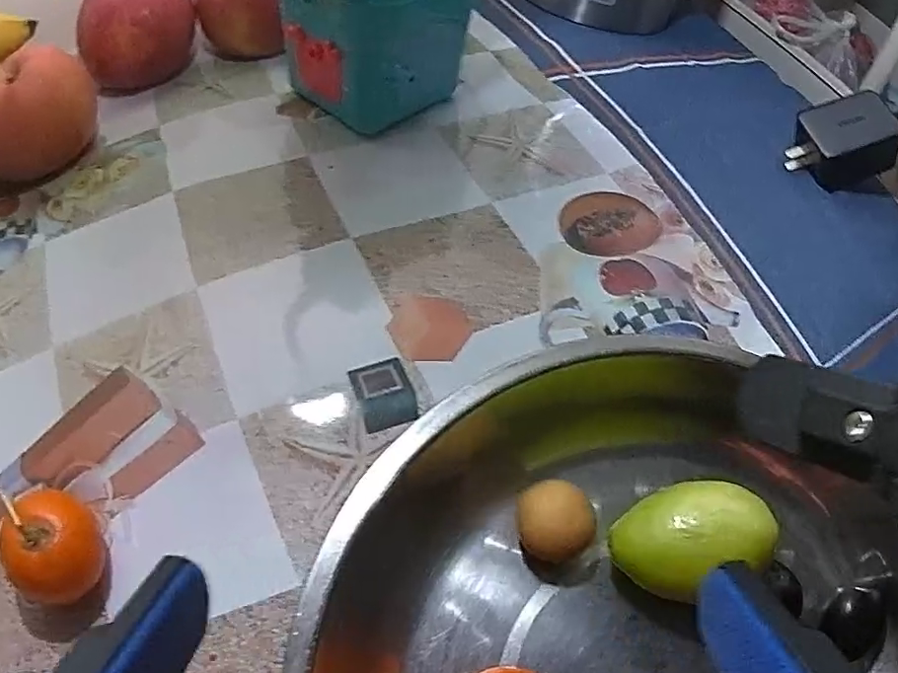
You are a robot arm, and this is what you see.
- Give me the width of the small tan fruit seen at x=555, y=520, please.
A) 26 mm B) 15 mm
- A) 26 mm
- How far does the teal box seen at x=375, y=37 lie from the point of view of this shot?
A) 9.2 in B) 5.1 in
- A) 9.2 in
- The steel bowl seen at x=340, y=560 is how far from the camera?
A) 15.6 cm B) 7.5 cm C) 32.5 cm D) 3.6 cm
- A) 15.6 cm
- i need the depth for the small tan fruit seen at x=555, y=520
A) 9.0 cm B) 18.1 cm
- B) 18.1 cm
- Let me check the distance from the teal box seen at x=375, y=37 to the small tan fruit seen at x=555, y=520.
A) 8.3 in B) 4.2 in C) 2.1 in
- A) 8.3 in
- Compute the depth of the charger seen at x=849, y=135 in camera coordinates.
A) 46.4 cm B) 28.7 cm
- B) 28.7 cm
